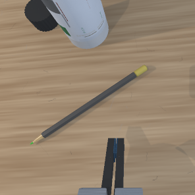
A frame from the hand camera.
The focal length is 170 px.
Checking the spot at pixel (165, 108) against the cap at pixel (39, 15), the one with less depth is the spot at pixel (165, 108).
The photo places the pencil at pixel (91, 103) at a depth of 18 cm.
As for the spot at pixel (10, 177) and the spot at pixel (151, 150), the farther away is the spot at pixel (10, 177).
